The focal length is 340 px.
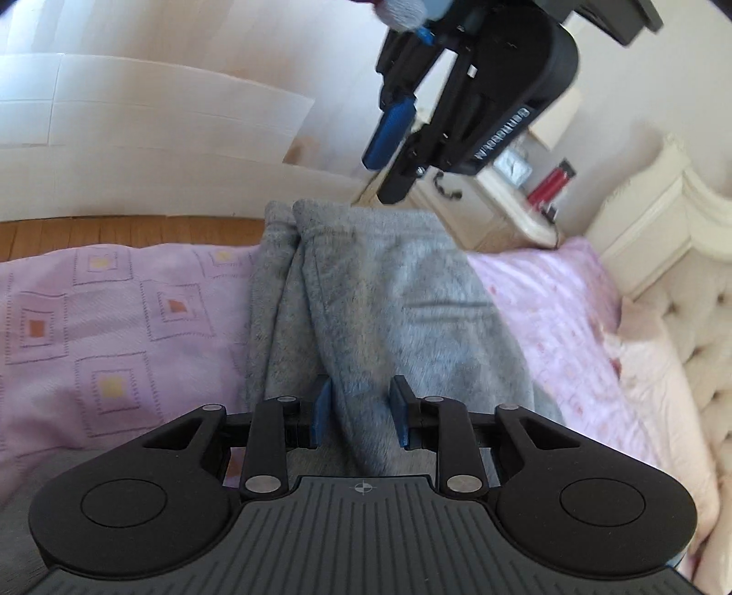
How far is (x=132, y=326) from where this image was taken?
4.96 inches

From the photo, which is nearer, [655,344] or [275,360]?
[275,360]

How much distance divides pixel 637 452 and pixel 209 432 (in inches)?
22.00

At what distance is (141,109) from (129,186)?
0.751 feet

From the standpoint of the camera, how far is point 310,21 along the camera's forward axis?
23.65 inches

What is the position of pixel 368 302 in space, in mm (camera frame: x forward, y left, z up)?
(159, -2, 2)

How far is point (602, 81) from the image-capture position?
31.21 inches

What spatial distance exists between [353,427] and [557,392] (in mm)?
259

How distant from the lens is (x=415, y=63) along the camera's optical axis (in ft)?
0.54

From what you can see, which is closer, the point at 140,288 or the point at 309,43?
the point at 140,288

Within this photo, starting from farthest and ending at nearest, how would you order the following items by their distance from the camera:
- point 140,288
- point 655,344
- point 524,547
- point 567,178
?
point 567,178
point 655,344
point 140,288
point 524,547

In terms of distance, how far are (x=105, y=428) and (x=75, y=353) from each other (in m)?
0.04

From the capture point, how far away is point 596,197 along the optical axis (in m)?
0.91

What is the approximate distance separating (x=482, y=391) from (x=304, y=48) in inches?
34.22

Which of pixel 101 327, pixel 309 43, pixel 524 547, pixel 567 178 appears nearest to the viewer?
pixel 524 547

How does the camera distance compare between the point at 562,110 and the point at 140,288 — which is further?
the point at 562,110

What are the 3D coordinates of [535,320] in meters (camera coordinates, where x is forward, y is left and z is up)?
(0.365, -0.201, -0.017)

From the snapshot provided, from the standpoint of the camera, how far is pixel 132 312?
130mm

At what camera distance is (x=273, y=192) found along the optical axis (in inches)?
39.80

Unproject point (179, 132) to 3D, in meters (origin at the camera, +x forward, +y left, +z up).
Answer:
(0.678, 0.455, 0.431)

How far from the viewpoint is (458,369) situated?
0.523ft

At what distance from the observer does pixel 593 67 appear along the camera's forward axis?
801 millimetres

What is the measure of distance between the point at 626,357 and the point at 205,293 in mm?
692
